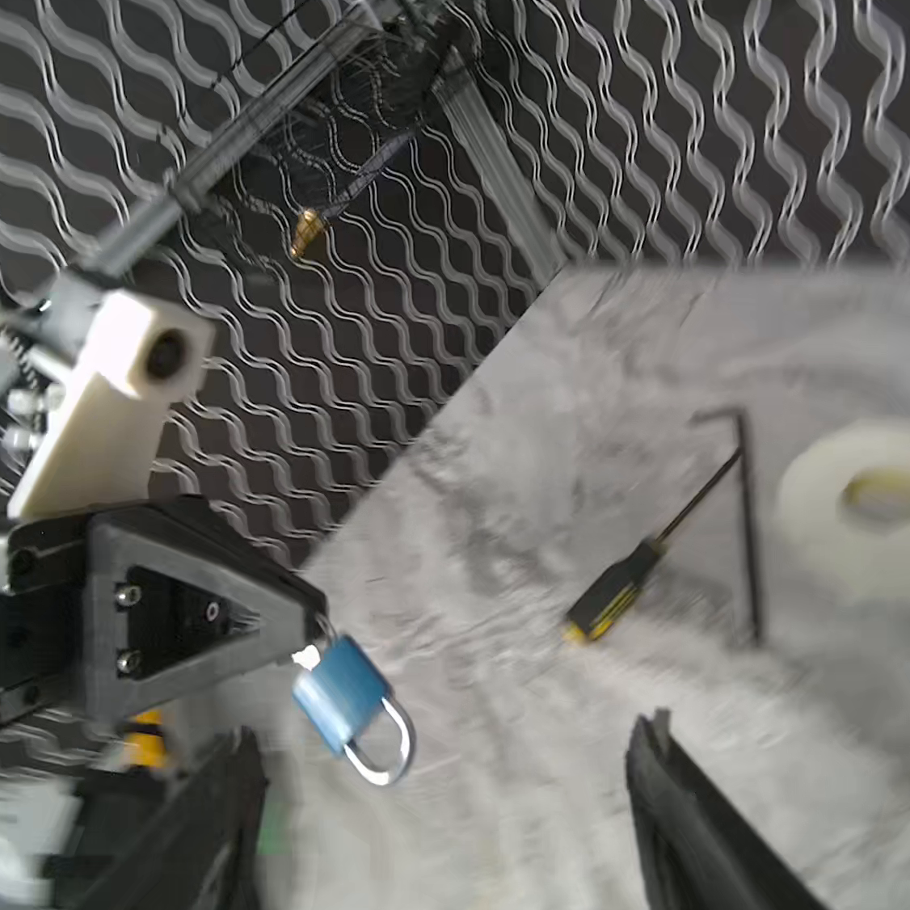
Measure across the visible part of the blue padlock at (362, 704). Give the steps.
Real size ≈ 2.5 cm
Opposite edges: (321, 735), (389, 685)
Size in pixels = √((389 − 321)² + (735 − 685)²) = 84 px
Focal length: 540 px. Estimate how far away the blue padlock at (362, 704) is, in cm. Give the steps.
Depth = focal length × real size / size in pixels = 540 × 2.5 / 84 = 16.1 cm
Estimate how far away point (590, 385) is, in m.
0.60
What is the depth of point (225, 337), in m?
0.66
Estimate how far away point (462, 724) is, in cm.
43.4
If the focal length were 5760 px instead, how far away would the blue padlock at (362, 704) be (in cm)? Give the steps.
Depth = focal length × real size / size in pixels = 5760 × 2.5 / 84 = 171.4 cm
